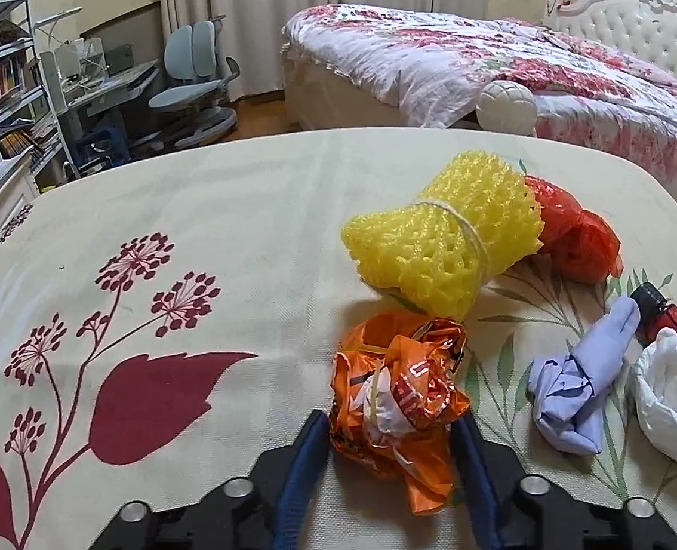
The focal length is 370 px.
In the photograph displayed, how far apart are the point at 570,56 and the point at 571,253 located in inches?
52.36

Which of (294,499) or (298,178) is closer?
(294,499)

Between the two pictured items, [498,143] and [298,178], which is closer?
[298,178]

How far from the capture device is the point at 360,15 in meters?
1.545

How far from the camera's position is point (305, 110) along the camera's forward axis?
1.814 m

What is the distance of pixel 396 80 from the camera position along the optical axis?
0.619m

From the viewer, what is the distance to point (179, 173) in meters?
0.302

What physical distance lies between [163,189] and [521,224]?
10.91 inches

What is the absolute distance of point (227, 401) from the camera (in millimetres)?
136

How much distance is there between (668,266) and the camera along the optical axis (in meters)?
0.176

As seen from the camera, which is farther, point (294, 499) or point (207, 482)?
point (207, 482)

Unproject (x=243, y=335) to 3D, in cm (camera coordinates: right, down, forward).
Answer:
(-4.3, 2.6, 16.0)

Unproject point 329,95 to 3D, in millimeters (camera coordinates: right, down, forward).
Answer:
(-49, -642, 1197)

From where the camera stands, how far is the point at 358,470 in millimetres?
111

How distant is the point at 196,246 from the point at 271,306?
0.079 metres

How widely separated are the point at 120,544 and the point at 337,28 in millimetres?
1447

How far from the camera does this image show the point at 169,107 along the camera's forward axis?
6.048 ft

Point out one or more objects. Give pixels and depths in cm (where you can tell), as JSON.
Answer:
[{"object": "yellow foam net", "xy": [441, 236]}, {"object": "red plastic bag", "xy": [578, 236], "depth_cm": 14.8}, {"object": "floral tablecloth", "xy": [193, 260], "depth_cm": 20.6}, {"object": "lilac glove", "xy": [581, 386], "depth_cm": 10.3}, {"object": "crumpled orange wrapper", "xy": [396, 392], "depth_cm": 8.9}]
